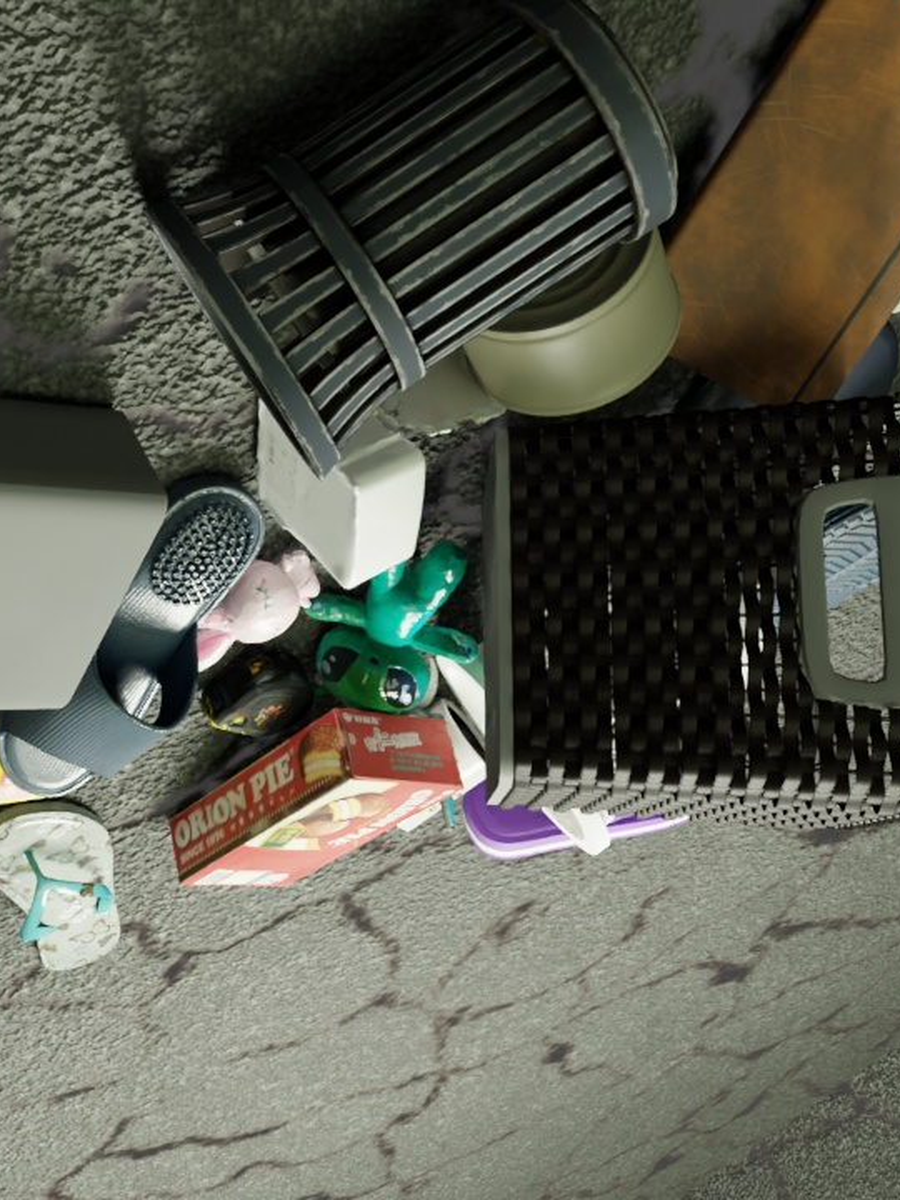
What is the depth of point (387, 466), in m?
0.885
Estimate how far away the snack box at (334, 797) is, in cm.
120.1
